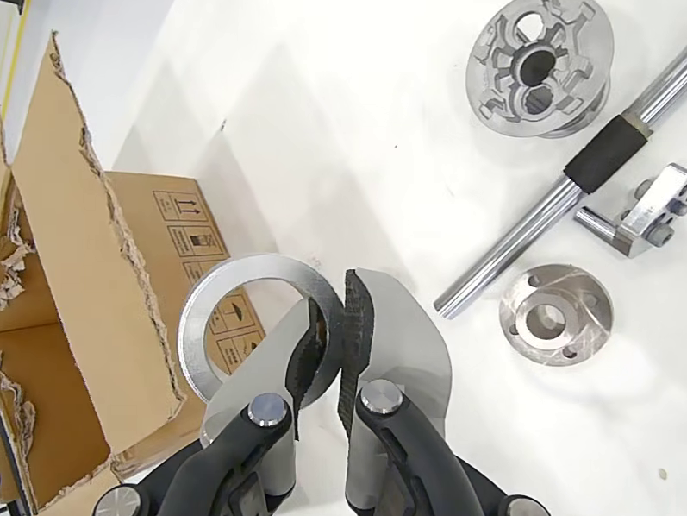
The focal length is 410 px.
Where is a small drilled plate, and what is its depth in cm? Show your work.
Position in the image: (555, 311)
Endpoints: (519, 277), (594, 353)
Size in pixels = √((594 - 519)² + (353 - 277)²) = 107 px
True size ≈ 5.6 cm
Depth = focal length × true size / size in pixels = 410 × 5.6 / 107 = 21.5 cm
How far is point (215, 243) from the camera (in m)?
0.39
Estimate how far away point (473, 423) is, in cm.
26.8
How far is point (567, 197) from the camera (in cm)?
20.3
